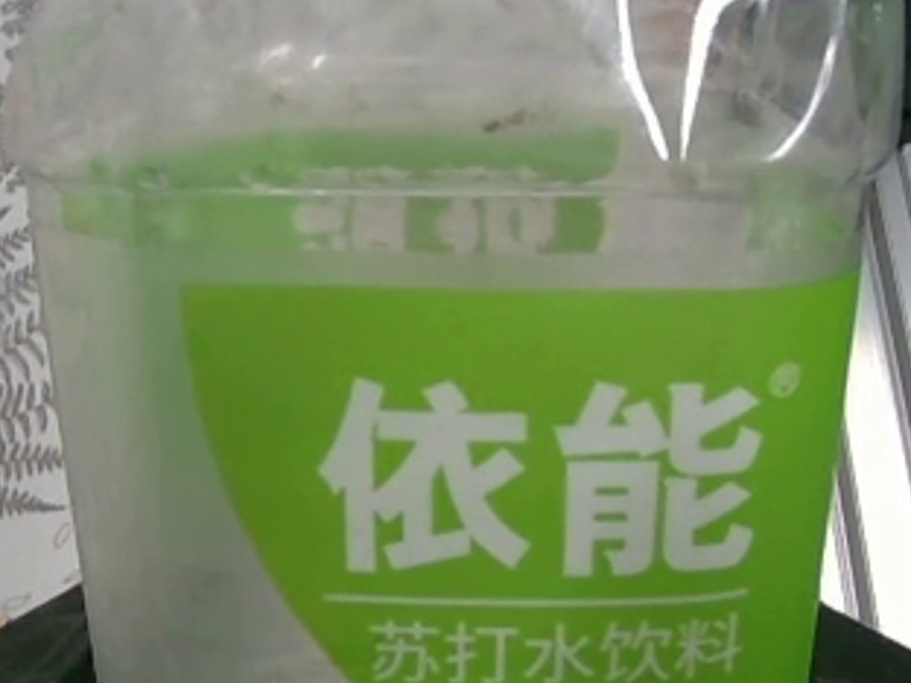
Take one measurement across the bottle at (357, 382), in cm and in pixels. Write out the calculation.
Physical span: about 5.0 cm
Opposite edges: (56, 382), (842, 382)
Span in the image = 842 - 56 = 786 px
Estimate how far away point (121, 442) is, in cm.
7.1
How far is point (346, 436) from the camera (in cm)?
6.5
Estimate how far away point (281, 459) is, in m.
0.066
